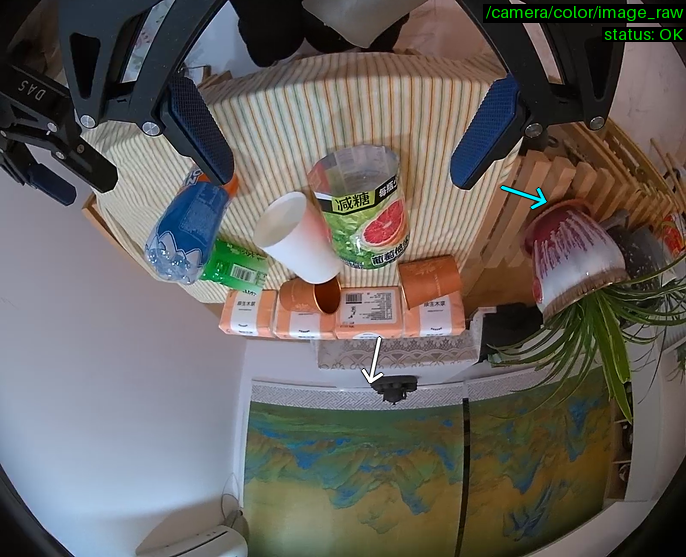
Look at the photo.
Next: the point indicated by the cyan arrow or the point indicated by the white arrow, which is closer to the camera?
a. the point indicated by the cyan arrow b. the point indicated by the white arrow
a
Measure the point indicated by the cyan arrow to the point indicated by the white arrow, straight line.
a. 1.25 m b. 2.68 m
a
